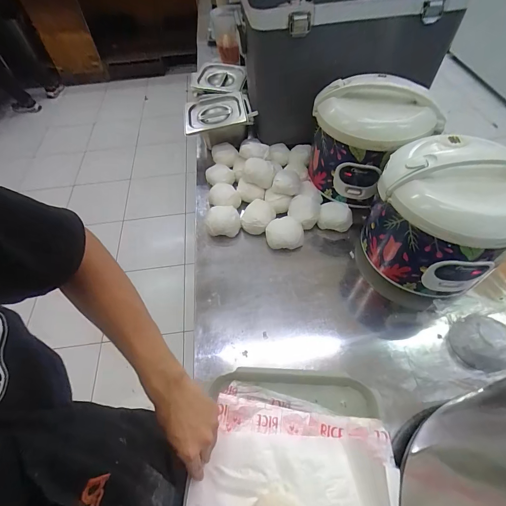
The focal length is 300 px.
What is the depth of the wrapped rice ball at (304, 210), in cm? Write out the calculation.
Edges: (292, 198), (317, 221)
Physical size ≈ 8.1 cm
Size in pixels = √((317 − 292)² + (221 − 198)²) = 34 px
Distance = focal length × physical size / size in pixels = 300 × 8.1 / 34 = 71.5 cm
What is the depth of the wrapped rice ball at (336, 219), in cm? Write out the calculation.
Edges: (318, 219), (352, 218)
Physical size ≈ 8.1 cm
Size in pixels = √((352 − 318)² + (219 − 218)²) = 34 px
Distance = focal length × physical size / size in pixels = 300 × 8.1 / 34 = 71.5 cm
